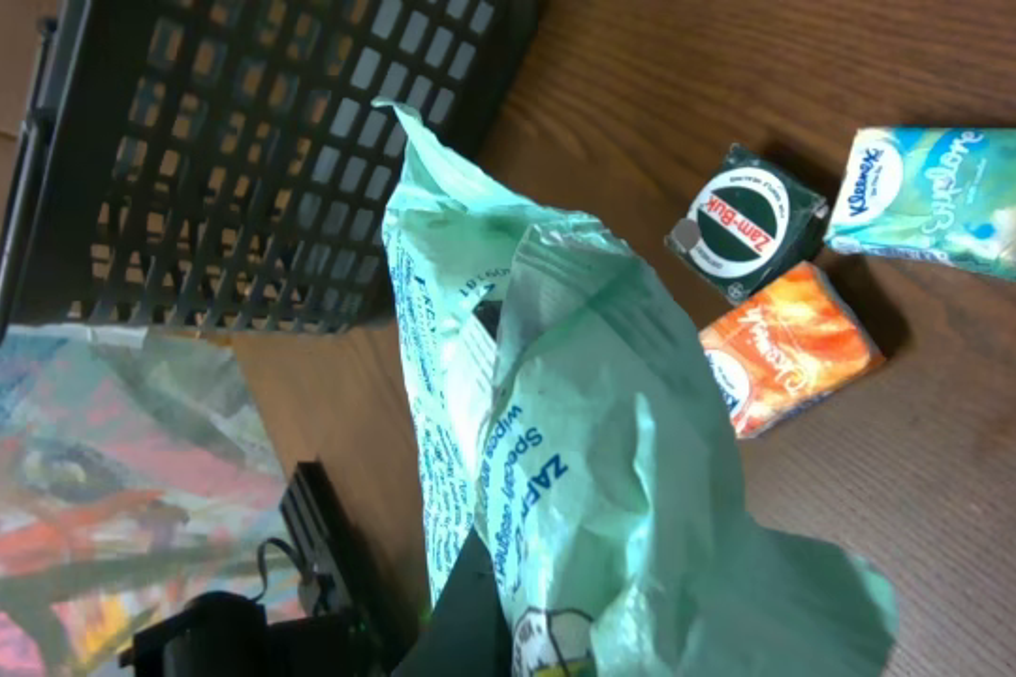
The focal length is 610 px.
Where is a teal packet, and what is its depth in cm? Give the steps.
Pixel: (954, 190)
Opposite edges: (942, 263), (963, 129)
Apparent span = √((963 − 942)² + (263 − 129)²) = 136 px
Physical span ≈ 5.1 cm
Distance from the camera = focal length × physical span / apparent span = 610 × 5.1 / 136 = 22.9 cm
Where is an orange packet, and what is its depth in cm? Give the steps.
Pixel: (791, 346)
Opposite edges: (749, 298), (813, 401)
Apparent span = √((813 − 749)² + (401 − 298)²) = 121 px
Physical span ≈ 5.3 cm
Distance from the camera = focal length × physical span / apparent span = 610 × 5.3 / 121 = 26.7 cm
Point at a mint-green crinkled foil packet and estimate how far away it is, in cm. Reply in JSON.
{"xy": [582, 467], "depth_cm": 6.2}
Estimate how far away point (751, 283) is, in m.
0.290
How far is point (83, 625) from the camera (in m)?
1.015
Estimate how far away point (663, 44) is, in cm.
38.5
